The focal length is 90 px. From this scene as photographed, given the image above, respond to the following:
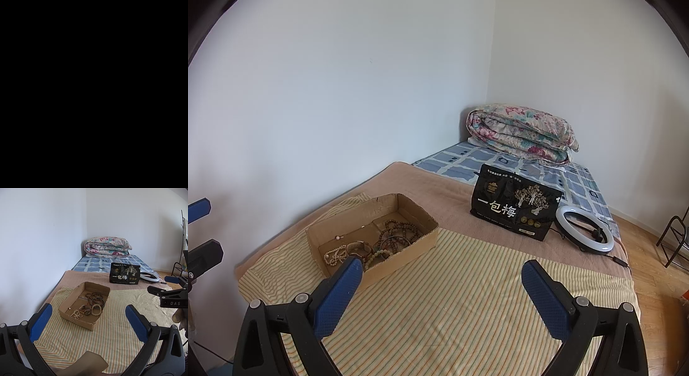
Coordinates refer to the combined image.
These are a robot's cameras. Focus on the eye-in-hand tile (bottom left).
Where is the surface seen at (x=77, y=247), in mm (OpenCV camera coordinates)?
(-210, -461, 1118)

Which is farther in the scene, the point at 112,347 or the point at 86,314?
the point at 86,314

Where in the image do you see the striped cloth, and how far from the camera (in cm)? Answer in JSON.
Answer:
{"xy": [102, 332], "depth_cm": 31.9}

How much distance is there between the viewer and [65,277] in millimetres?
710

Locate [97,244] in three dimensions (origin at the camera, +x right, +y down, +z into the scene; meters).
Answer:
(0.054, -0.559, 1.245)

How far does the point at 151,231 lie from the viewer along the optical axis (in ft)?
4.597

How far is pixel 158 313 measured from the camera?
37.7cm

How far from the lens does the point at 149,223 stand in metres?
1.319

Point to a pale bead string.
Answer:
(76, 314)

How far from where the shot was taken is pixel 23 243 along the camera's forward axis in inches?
10.55

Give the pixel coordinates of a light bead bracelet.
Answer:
[96,306]

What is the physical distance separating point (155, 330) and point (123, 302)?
43.4 centimetres

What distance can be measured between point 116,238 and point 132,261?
433 mm

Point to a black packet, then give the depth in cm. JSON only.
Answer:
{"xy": [125, 274], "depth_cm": 63.0}

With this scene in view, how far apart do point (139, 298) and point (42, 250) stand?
645 millimetres

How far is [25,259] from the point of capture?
11.93 inches

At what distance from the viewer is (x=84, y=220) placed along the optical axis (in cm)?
133.4

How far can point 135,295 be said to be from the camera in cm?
52.7

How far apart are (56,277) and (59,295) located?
0.579 ft

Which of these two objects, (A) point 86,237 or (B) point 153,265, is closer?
(A) point 86,237

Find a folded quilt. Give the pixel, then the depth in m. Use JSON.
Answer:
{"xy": [107, 247], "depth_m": 1.276}

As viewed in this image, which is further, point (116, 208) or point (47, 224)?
point (116, 208)

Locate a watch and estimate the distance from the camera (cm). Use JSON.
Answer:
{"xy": [85, 310], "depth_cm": 38.2}
